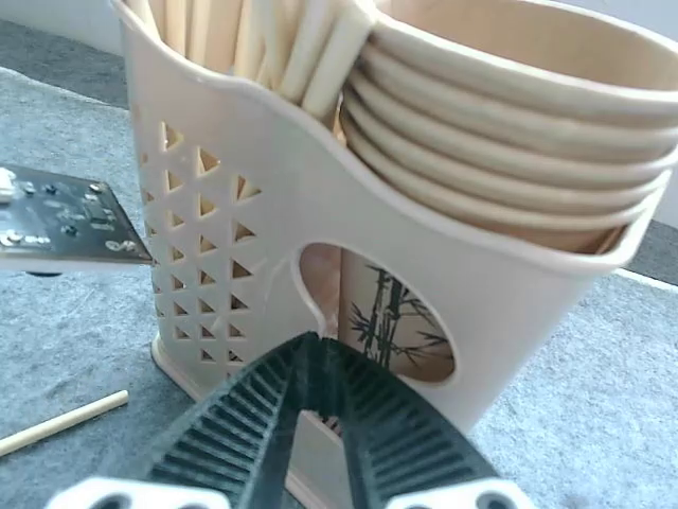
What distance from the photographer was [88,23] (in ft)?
1.47

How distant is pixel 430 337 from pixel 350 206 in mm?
38

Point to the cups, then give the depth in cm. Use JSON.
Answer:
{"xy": [509, 118], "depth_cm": 7.5}

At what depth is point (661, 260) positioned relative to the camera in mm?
399

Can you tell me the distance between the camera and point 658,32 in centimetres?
34.6

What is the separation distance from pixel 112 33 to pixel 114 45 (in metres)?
0.01

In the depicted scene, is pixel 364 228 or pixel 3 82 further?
pixel 3 82

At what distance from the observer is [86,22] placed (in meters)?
0.45

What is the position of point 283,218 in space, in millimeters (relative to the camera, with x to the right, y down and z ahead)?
(-17, -9, 121)

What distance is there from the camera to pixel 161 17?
5.46 inches

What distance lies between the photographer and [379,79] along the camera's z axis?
85 millimetres

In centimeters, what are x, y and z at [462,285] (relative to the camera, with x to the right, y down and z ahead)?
(2.2, 0.6, 9.4)

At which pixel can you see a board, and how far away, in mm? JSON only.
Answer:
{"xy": [64, 223], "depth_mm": 136}

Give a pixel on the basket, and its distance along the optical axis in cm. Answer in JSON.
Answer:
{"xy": [245, 244], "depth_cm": 13.8}

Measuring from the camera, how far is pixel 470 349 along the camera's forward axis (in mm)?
103

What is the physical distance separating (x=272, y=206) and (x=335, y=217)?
0.02 metres

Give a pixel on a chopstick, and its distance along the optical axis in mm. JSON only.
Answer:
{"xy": [64, 423], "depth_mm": 195}

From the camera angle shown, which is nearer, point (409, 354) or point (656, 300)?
point (409, 354)

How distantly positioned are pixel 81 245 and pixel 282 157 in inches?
2.65

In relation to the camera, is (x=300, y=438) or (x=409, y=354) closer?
(x=409, y=354)

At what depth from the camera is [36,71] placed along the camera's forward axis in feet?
1.32
